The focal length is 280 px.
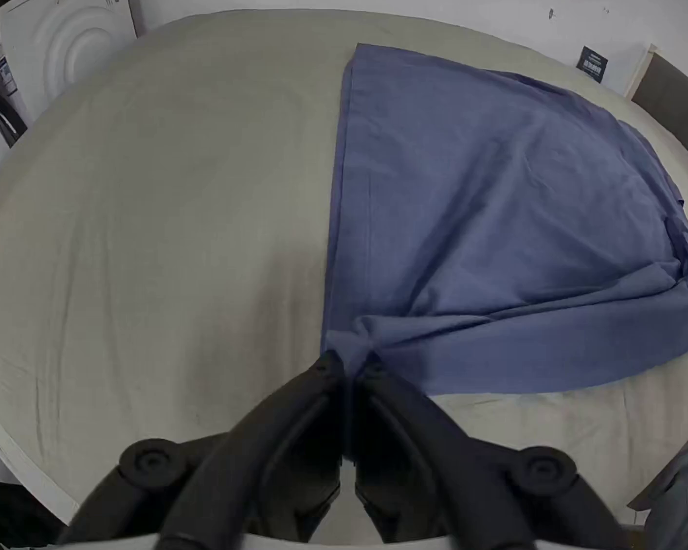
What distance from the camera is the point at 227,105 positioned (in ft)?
0.81

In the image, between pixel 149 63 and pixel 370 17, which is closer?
pixel 149 63

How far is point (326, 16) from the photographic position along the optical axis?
527 mm

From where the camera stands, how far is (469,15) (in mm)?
595

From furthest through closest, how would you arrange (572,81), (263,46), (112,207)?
(572,81) > (263,46) > (112,207)

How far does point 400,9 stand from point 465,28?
239mm

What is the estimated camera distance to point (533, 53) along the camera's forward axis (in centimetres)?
58.7

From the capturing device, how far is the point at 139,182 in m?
0.20

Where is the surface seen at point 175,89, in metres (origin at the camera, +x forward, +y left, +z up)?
(0.272, 0.236, 0.243)

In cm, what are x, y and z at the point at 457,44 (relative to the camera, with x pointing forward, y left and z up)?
(43.3, -25.4, 50.6)

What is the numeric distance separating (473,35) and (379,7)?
0.33 m

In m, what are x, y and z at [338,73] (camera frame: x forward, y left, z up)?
(0.291, 0.009, 0.257)

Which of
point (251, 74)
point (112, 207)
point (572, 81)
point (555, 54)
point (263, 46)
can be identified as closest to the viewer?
point (112, 207)

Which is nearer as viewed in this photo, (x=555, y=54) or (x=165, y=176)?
(x=165, y=176)

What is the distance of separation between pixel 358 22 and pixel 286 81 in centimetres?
46.2

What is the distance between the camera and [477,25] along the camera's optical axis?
0.62 meters

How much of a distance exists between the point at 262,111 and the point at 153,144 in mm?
120

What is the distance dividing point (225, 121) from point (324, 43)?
28.7 cm

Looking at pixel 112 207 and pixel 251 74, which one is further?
pixel 251 74

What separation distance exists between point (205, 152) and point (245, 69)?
19.4 cm

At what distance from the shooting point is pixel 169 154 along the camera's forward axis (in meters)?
0.21

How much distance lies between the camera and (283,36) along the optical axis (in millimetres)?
383

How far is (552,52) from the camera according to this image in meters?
0.63
